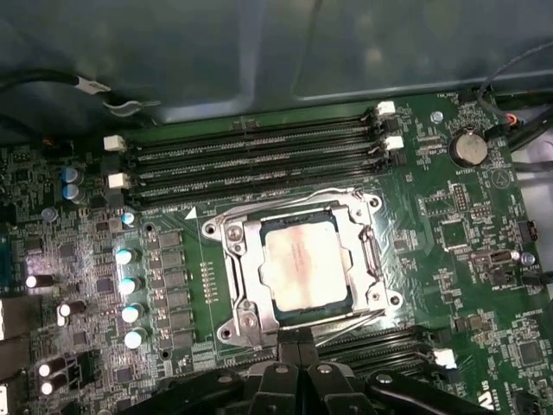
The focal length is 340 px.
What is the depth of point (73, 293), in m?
0.175
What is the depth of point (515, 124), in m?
0.196
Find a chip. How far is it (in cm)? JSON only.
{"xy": [530, 352], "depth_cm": 19.5}
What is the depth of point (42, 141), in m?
0.167
